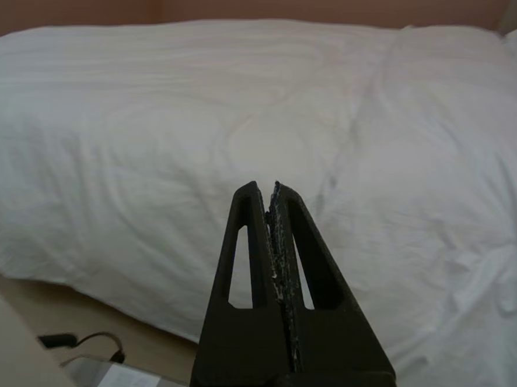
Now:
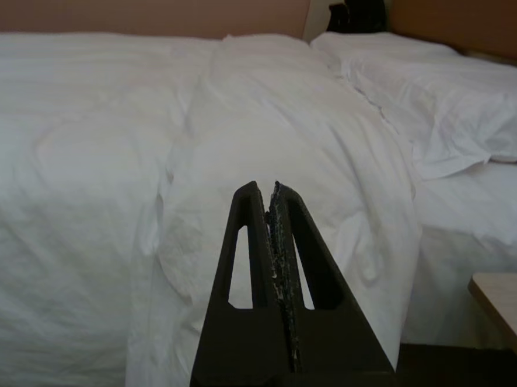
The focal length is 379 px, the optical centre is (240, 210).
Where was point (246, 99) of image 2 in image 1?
[415, 114]
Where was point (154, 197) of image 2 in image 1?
[317, 195]
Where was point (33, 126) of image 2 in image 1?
[227, 118]
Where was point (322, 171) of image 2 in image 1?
[478, 199]
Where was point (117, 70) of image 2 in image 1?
[295, 65]
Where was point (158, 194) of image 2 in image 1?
[320, 194]
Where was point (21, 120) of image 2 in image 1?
[218, 111]
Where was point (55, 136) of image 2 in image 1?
[242, 129]
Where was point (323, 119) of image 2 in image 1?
[492, 146]
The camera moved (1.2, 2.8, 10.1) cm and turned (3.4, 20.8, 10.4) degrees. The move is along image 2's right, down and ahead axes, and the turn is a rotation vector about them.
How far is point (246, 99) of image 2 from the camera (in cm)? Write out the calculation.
In image 1: (415, 114)
Lens distortion: small
With the camera's turn undone = (415, 114) rotated by (-3.4, -20.8, -10.4) degrees = (250, 129)
Parallax in y = 129 - 99 = 30 px
Pixels from centre = 129 - 210 = -81 px
Depth = (focal length × move down - pixels from centre × move ahead) / parallax = (379 × 2.8 - (-81) × 10.1) / 30 = (1061.2 - (-818.1)) / 30 = 1879.3 / 30 = 62.6 cm
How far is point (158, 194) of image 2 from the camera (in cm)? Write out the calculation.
In image 1: (320, 194)
Lens distortion: small
With the camera's turn undone = (320, 194) rotated by (-3.4, -20.8, -10.4) degrees = (179, 215)
Parallax in x = 179 - 158 = 21 px
Pixels from centre = 179 - 240 = -61 px
Depth = (focal length × move right - pixels from centre × move ahead) / parallax = (379 × 1.2 - (-61) × 10.1) / 21 = (454.8 - (-616.1)) / 21 = 1070.9 / 21 = 51.0 cm
